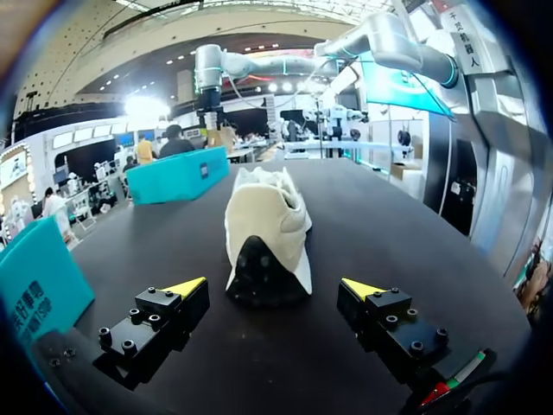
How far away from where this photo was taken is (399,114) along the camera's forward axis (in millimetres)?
2710

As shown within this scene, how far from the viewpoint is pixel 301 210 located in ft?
0.608

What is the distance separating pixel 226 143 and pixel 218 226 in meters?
2.037

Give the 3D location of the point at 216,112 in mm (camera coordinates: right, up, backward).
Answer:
(-244, 416, -659)

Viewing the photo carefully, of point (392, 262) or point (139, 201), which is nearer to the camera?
point (392, 262)

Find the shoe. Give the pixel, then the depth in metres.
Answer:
(263,234), 0.142 metres

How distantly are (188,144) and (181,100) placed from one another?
5092mm

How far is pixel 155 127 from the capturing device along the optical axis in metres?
5.188

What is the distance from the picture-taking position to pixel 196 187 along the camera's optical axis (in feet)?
1.776

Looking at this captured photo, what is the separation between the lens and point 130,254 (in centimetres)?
26.5

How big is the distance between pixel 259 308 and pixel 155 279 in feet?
0.524

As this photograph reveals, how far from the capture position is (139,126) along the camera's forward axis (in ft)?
15.229

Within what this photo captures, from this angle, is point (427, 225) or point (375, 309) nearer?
point (375, 309)

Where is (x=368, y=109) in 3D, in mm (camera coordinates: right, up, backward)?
(2631, 2879, -4044)

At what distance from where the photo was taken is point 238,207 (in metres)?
0.145

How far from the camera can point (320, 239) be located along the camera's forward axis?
27.9cm

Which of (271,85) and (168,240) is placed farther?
(271,85)

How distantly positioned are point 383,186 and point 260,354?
0.560 m
